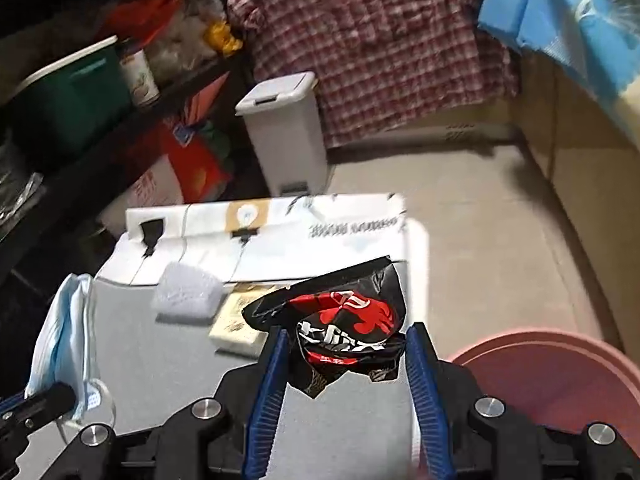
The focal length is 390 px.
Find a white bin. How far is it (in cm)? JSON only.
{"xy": [278, 111], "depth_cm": 97.2}
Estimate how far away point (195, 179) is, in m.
0.909
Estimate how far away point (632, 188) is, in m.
0.434
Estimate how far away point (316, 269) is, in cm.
42.6
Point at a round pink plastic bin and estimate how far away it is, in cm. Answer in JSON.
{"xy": [567, 380], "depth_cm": 34.6}
